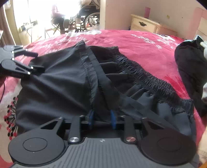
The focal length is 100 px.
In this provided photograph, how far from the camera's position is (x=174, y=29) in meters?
0.76

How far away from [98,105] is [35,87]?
5.28 inches

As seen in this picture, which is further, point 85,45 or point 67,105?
point 85,45

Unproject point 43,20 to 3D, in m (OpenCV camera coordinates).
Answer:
(-1.182, -1.375, 1.282)

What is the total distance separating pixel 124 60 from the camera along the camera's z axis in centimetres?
23.8

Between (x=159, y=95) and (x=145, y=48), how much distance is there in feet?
0.84

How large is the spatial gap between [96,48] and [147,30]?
3.173 feet

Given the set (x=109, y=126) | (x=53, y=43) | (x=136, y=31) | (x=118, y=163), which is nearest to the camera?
(x=118, y=163)

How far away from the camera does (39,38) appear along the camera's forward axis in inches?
70.52

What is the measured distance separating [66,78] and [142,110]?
0.502 feet

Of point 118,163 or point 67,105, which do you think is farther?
point 67,105

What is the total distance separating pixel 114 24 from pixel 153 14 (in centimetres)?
66.5

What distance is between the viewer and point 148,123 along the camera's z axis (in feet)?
0.25

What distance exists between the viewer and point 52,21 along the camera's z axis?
1.42 m

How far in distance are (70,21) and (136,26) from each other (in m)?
1.26

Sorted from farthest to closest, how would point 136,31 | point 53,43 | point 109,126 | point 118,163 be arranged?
point 136,31 → point 53,43 → point 109,126 → point 118,163

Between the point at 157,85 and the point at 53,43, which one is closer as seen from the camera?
the point at 157,85

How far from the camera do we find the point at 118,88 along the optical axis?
18.6cm

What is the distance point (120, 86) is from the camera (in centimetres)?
19.0

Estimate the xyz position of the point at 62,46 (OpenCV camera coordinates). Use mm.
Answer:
(-158, -171, 325)

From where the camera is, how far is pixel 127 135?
0.06 metres

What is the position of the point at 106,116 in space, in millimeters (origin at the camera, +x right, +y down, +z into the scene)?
(5, 39, 135)

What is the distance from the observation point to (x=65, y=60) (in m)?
0.24
